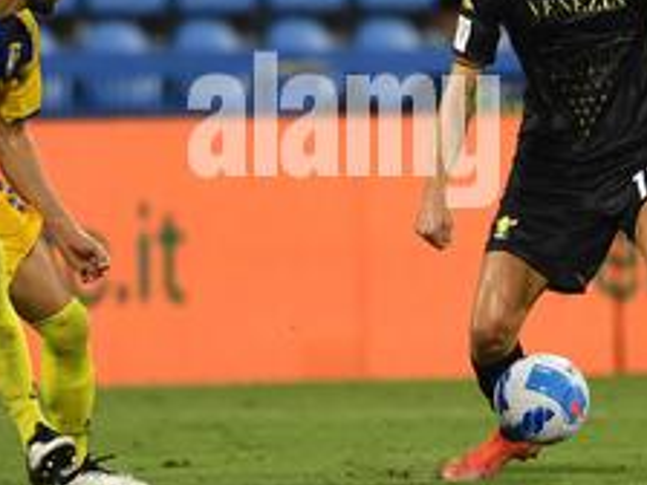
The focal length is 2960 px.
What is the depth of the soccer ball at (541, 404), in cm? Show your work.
Edges: (493, 400), (590, 400)
Physical size ≈ 31.0 cm
Size in the image = 590 − 493 = 97 px
Depth = focal length × physical size ÷ size in the image = 2960 × 31.0 ÷ 97 = 946.0 cm
